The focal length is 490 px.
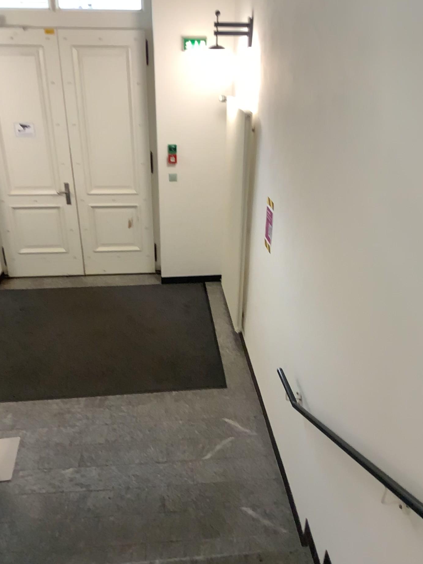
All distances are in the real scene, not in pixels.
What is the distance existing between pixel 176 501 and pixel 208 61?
3341mm

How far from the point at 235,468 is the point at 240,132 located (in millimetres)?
2681

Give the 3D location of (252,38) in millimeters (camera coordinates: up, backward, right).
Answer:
(2067, -4147, 344)

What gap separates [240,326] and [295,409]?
1889mm

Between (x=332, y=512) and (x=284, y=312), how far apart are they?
4.17ft

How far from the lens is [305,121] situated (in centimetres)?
267

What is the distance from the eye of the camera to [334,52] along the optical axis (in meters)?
2.17

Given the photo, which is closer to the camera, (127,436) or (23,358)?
(127,436)

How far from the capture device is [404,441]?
1635mm

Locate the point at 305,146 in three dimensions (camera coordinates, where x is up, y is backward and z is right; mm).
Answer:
(743, -2686, 513)

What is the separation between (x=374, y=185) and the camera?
71.0 inches

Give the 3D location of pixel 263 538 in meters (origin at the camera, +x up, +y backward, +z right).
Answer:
(-1.51, -2.89, 0.31)

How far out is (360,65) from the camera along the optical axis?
1896mm

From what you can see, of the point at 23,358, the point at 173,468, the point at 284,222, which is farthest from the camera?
the point at 23,358

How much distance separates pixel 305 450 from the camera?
9.49 ft

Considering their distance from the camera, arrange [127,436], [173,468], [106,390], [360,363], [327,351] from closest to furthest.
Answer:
[360,363] → [327,351] → [173,468] → [127,436] → [106,390]

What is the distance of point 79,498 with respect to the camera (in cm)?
316

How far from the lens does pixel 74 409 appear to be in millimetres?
3929

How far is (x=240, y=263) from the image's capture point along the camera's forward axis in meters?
4.55

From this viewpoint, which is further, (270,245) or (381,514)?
(270,245)

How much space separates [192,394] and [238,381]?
427 millimetres

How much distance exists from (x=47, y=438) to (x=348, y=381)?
2473 millimetres

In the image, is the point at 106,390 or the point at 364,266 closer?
the point at 364,266
